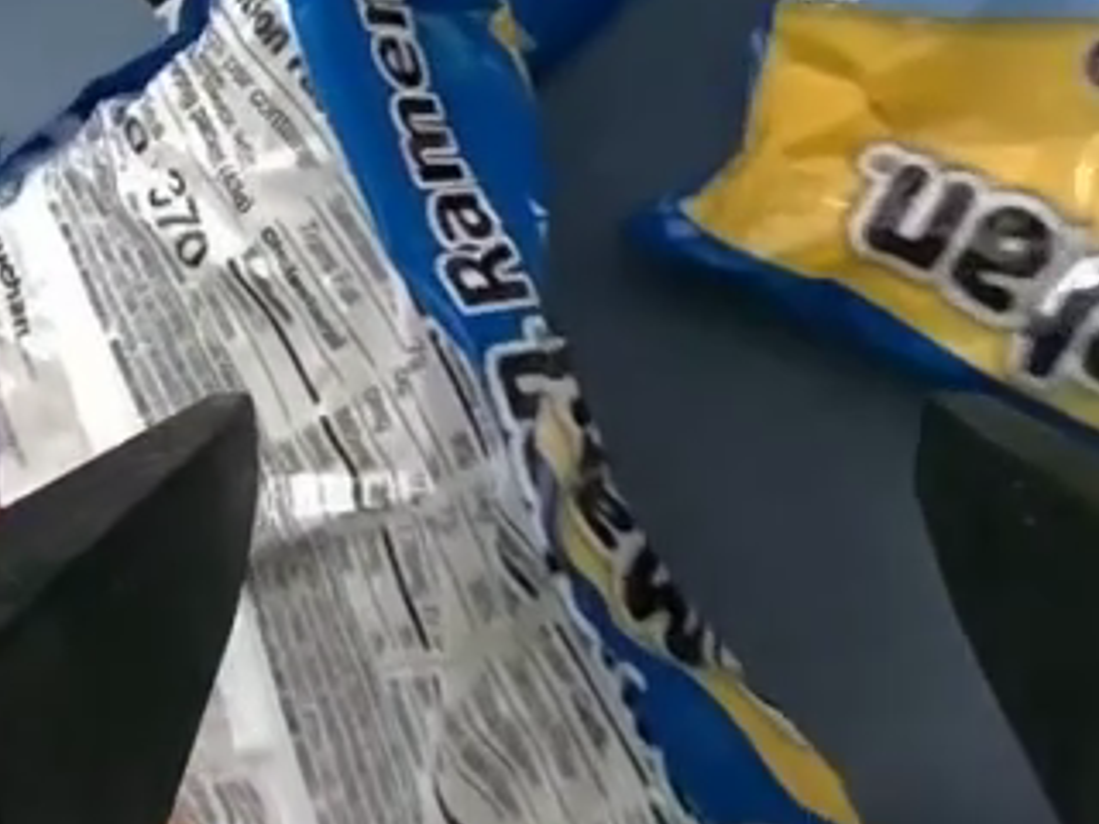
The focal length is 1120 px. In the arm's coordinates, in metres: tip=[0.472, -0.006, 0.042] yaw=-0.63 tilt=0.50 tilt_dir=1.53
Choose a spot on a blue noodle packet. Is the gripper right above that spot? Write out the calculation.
Blue noodle packet: pixel (410, 307)
Where the gripper would land: (662, 407)
Offset right in the image ≈ -0.019 m
Offset up in the image ≈ 0.013 m
Image right, in the arm's axes = (cos(yaw), sin(yaw)) = (cos(-0.63), sin(-0.63)) = (0.808, -0.589)
Image up, in the arm's axes = (-sin(yaw), cos(yaw)) = (0.589, 0.808)
Move = offset right × image right + offset up × image up = -0.019 × (0.808, -0.589) + 0.013 × (0.589, 0.808) = (-0.008, 0.022) m
Target = tip + move = (0.472, -0.006) + (-0.008, 0.022) = (0.464, 0.016) m
Distance to move = √((-0.008)² + 0.022²) = 0.023 m
Lined up (within 0.02 m)? 0.023 ≥ 0.02, so no
